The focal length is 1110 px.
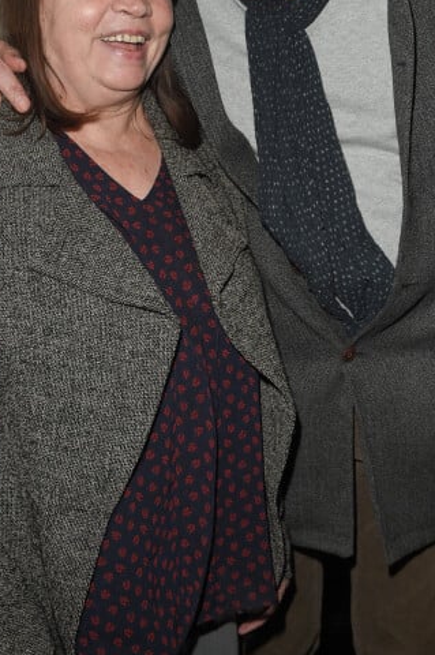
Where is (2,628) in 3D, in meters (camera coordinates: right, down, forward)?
(-0.28, 0.39, 1.48)

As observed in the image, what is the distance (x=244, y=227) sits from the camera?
1788 millimetres

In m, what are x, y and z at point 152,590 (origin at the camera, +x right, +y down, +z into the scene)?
(-0.09, 0.36, 1.55)

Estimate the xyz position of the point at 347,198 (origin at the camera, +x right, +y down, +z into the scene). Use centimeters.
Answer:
(21, -20, 175)

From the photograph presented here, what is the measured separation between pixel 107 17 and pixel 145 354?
473mm

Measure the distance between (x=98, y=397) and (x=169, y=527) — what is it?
22 centimetres

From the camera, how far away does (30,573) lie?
4.98 feet

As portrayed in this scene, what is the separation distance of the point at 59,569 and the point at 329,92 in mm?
831

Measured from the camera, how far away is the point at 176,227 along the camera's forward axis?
1617 mm

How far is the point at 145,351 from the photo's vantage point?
4.92 feet

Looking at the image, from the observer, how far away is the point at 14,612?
4.88ft

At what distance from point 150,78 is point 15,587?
806mm

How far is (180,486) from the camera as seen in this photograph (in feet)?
5.11

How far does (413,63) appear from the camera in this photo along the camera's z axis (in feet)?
5.56

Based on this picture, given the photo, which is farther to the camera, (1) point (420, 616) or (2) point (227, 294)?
(1) point (420, 616)

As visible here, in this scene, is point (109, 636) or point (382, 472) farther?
point (382, 472)

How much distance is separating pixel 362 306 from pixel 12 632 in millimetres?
743

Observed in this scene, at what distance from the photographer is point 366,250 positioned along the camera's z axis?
5.78ft

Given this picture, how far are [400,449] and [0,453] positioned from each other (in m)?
0.71

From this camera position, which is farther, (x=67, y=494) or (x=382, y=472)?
(x=382, y=472)

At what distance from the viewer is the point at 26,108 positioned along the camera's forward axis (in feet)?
4.87
